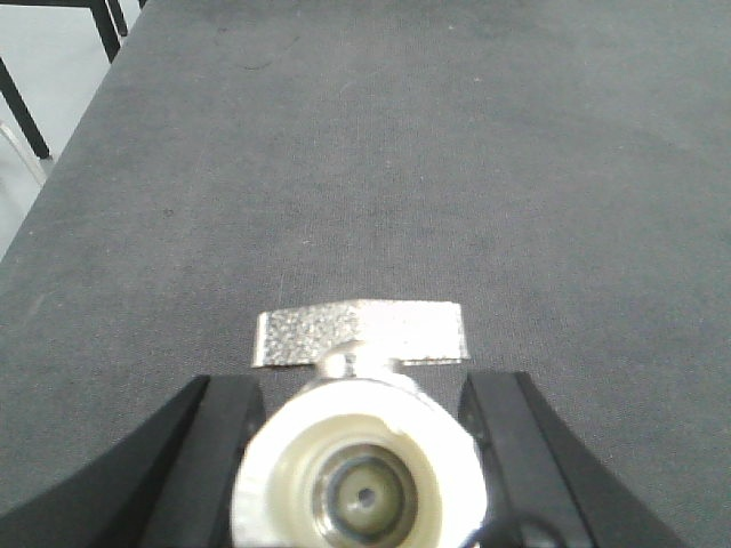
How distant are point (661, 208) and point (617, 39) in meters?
0.304

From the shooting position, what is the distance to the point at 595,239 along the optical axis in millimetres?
473

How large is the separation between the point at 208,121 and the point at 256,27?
20.4cm

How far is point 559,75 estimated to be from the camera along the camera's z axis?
64.2 cm

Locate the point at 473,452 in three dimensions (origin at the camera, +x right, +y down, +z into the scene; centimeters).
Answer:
(2.1, 3.5, 9.7)

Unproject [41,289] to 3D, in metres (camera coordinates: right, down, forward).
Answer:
(-0.248, 0.032, 0.452)

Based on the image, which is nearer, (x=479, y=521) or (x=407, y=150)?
(x=479, y=521)

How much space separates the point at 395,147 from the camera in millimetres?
565

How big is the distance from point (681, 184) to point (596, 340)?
21.1cm

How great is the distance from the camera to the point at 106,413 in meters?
0.377

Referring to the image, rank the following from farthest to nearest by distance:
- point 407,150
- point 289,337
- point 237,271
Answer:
point 407,150, point 237,271, point 289,337

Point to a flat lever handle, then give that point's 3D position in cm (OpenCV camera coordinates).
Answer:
(360, 333), at (0.2, 2.0, 13.3)

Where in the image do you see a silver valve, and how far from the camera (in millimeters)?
(360, 480), 101 millimeters

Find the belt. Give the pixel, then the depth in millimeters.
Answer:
[411,331], 143 millimeters

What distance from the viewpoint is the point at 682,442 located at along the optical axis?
0.353m

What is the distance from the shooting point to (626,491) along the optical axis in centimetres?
8.0

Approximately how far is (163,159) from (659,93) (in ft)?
1.742

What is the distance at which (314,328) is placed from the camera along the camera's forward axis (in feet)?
0.467

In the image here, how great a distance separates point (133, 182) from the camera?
0.541m

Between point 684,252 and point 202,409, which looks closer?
point 202,409
